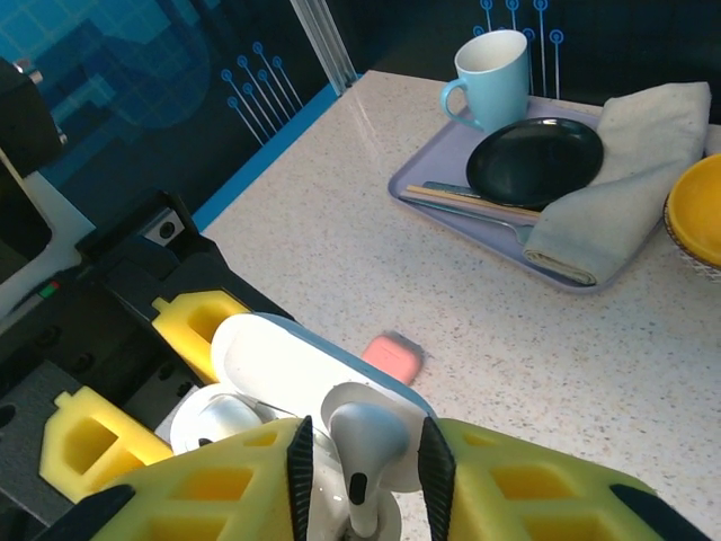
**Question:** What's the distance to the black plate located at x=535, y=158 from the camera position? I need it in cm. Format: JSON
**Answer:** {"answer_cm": 51.7}

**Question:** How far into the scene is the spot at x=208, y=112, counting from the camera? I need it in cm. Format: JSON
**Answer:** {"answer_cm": 72.8}

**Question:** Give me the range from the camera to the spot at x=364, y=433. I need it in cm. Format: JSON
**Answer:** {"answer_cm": 8.9}

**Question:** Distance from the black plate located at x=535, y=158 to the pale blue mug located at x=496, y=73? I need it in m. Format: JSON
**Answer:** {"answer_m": 0.107}

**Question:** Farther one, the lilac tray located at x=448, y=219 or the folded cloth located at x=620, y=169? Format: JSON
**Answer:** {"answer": "lilac tray"}

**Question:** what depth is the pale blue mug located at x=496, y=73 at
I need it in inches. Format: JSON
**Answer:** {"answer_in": 19.6}

